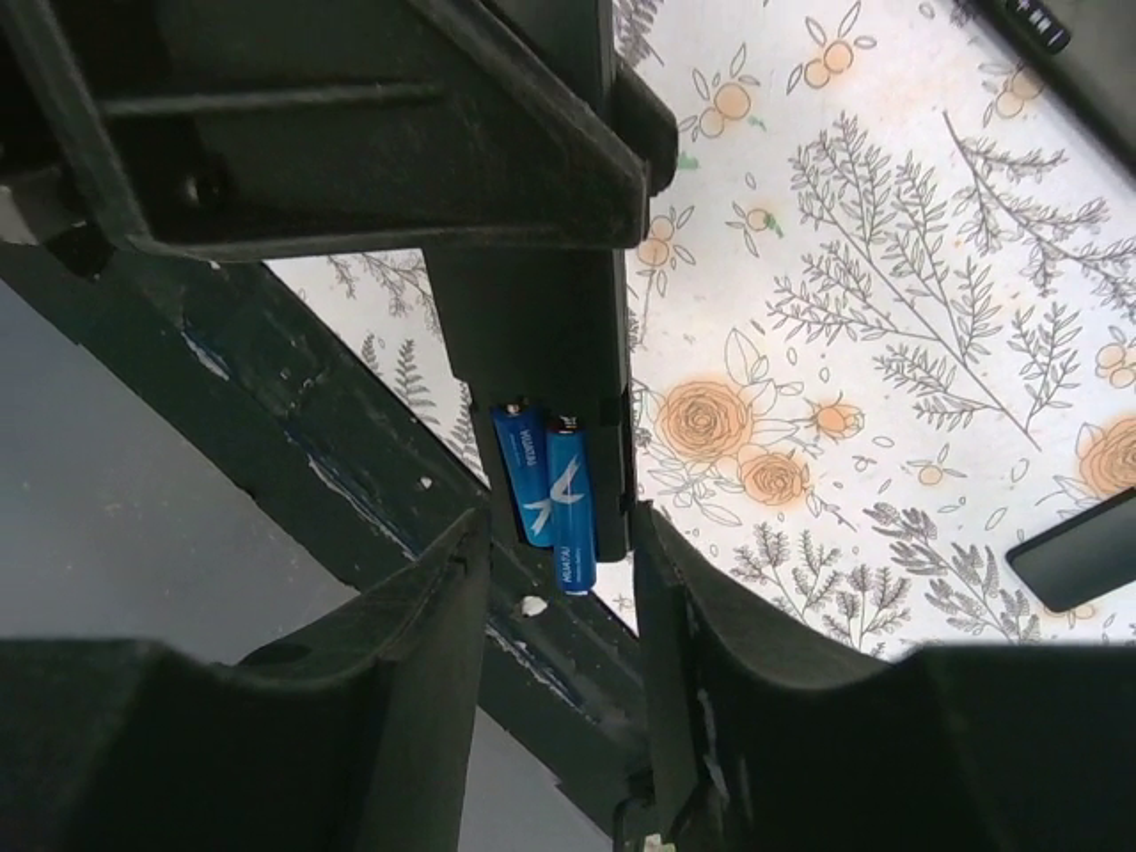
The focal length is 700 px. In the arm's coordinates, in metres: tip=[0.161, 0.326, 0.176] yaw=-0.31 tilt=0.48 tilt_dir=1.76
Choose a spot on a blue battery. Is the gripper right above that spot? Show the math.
Blue battery: at (519, 425)
Spot straight below the gripper: (575, 494)
Gap right in the image ~ -0.012 m
Gap up in the image ~ 0.018 m
Image right, in the arm's axes = (cos(yaw), sin(yaw)) = (cos(-0.31), sin(-0.31)) = (0.952, -0.305)
Image up, in the arm's axes = (-sin(yaw), cos(yaw)) = (0.305, 0.952)
Move = gap right * image right + gap up * image up = -0.012 * (0.952, -0.305) + 0.018 * (0.305, 0.952) = (-0.006, 0.021) m
Target = tip + move = (0.161, 0.326) + (-0.006, 0.021) = (0.155, 0.347) m
Distance to move = sqrt((-0.006)**2 + 0.021**2) = 0.022 m
Lined up (within 0.02 m)? 0.022 >= 0.02, so no
